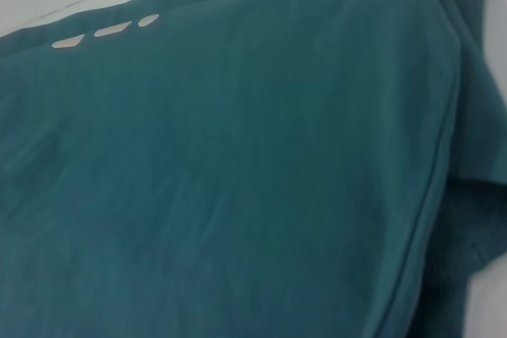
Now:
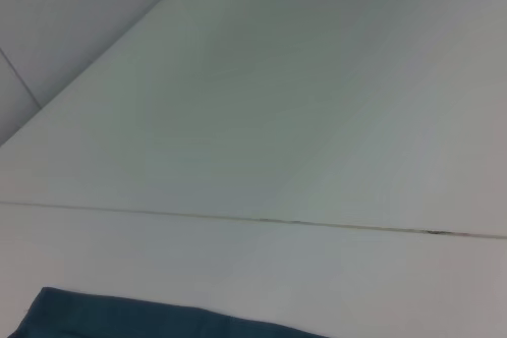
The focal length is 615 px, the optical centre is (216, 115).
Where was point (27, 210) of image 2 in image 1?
out of view
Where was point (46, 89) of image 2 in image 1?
out of view
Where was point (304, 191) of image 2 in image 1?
out of view
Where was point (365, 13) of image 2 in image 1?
out of view
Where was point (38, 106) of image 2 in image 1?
out of view
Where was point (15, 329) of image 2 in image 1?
out of view
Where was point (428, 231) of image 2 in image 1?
out of view
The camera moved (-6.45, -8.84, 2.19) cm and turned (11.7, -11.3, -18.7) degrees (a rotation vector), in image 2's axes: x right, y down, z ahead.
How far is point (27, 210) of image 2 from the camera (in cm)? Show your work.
Same point in image 1: out of view, so can't triangulate
Estimated depth ≈ 73.4 cm
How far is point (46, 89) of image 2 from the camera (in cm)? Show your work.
Same point in image 1: out of view, so can't triangulate
Estimated depth ≈ 106.4 cm
